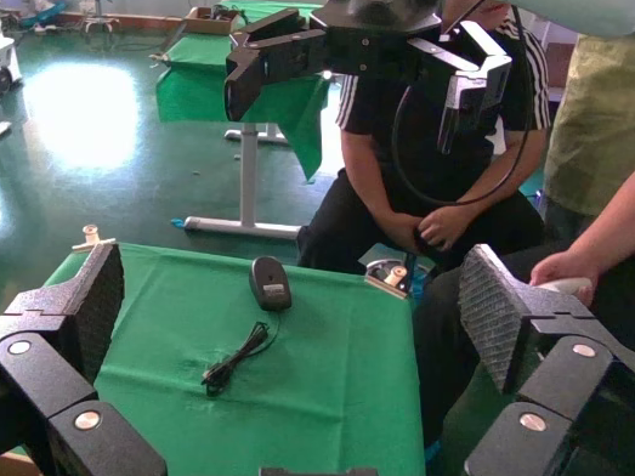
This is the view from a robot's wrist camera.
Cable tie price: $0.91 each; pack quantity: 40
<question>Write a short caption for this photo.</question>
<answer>Robot workspace with green-covered tables</answer>
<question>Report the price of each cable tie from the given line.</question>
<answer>Each cable tie costs $0.91.</answer>
<question>I need to know: is the spot at 381,366 nearer the camera than the spot at 213,453 is?</question>
<answer>No.</answer>
<question>distance from camera to the spot at 254,407?</question>
<answer>674 mm.</answer>
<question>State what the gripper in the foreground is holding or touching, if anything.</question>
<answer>The gripper isn't holding or touching anything.</answer>
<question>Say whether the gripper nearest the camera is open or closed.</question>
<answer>Wide open</answer>
<question>What's the camera depth reading for the black mouse located at 268,282?</question>
<answer>843 mm.</answer>
